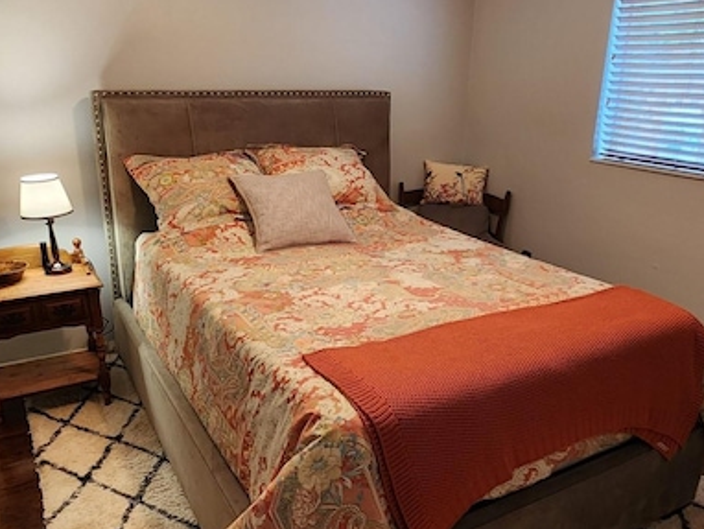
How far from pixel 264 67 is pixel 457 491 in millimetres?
2593

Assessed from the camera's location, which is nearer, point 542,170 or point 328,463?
point 328,463

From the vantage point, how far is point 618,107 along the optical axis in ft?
10.8

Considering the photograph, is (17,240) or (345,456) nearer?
(345,456)

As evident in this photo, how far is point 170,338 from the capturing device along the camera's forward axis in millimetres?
2289

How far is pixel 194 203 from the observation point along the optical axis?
274cm

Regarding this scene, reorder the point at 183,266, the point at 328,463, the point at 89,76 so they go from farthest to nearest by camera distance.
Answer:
the point at 89,76, the point at 183,266, the point at 328,463

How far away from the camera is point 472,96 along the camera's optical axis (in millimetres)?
4097

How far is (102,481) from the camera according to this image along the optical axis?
2262mm

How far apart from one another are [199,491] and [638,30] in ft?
9.62

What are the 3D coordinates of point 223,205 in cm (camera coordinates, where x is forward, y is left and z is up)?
(278, 58, 26)

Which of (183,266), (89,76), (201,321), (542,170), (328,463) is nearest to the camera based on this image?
(328,463)

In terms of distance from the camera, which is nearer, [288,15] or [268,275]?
[268,275]

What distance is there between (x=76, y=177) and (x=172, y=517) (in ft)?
5.84

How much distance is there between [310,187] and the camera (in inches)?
110

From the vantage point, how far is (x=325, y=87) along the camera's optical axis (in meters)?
3.58

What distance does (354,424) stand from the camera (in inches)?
53.8

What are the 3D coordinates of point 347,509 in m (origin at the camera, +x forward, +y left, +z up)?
(1.34, 0.01, -0.54)

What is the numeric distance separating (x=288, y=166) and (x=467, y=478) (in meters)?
1.95

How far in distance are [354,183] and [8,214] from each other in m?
1.69

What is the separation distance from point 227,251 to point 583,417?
5.07ft

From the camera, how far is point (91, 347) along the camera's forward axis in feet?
9.32

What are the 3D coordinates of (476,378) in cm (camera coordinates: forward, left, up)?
(153, -31, -29)
